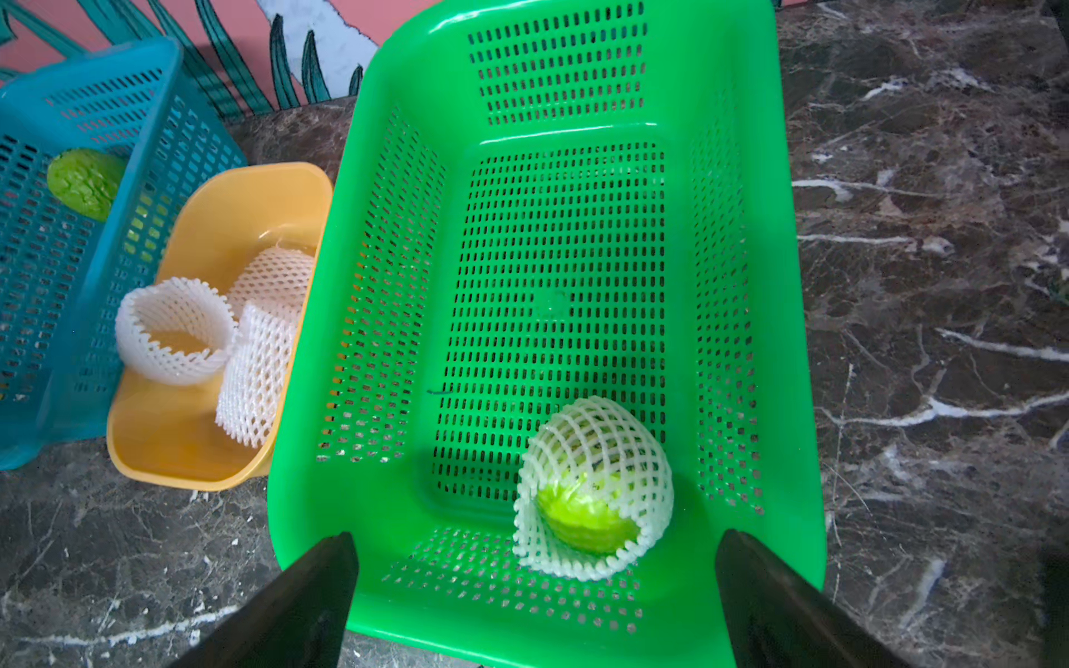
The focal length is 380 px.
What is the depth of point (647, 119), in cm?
31.1
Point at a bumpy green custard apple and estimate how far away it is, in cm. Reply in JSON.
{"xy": [83, 170], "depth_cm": 39.0}
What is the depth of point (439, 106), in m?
0.314
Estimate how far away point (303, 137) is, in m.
0.419
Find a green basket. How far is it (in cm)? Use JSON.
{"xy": [558, 251], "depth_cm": 30.6}
